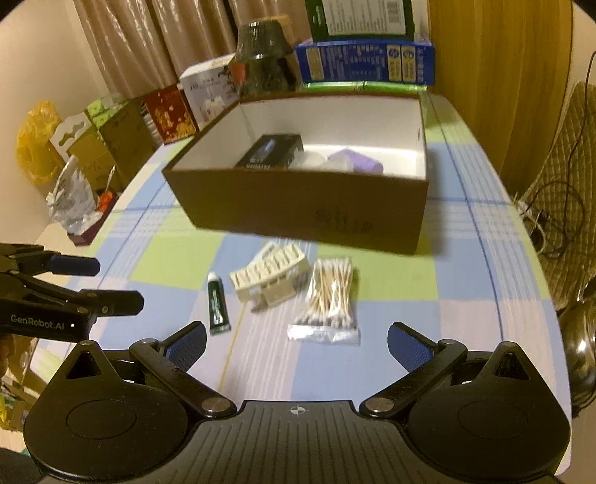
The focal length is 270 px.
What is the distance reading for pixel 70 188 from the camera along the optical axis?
0.931 metres

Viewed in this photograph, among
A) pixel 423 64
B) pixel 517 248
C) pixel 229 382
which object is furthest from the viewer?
pixel 423 64

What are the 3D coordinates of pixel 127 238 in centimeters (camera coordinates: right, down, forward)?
(-32.5, -3.8, 46.5)

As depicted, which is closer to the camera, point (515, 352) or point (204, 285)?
point (515, 352)

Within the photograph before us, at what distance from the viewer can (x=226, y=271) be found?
1.198 ft

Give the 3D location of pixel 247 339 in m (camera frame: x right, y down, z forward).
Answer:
(-0.054, 0.090, 0.297)

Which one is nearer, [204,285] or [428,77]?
[204,285]

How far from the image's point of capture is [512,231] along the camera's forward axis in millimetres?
312

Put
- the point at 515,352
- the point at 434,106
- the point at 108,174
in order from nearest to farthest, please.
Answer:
the point at 515,352 → the point at 434,106 → the point at 108,174

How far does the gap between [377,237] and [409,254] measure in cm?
4.9

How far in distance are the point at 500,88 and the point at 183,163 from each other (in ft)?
2.791

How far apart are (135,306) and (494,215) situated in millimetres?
450

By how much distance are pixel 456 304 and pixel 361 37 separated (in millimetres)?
498

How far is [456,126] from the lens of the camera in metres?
0.498

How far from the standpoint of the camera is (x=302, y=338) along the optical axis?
285mm

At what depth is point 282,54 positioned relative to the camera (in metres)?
0.464

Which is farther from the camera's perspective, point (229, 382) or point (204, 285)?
point (204, 285)

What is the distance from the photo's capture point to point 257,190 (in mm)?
318

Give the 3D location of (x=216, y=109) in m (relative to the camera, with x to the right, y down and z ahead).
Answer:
(-0.194, -0.364, 0.594)

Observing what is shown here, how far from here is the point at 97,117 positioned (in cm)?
112.4

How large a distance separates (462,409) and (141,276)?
443 mm

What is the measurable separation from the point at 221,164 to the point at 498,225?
471 millimetres

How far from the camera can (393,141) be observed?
45.1 cm
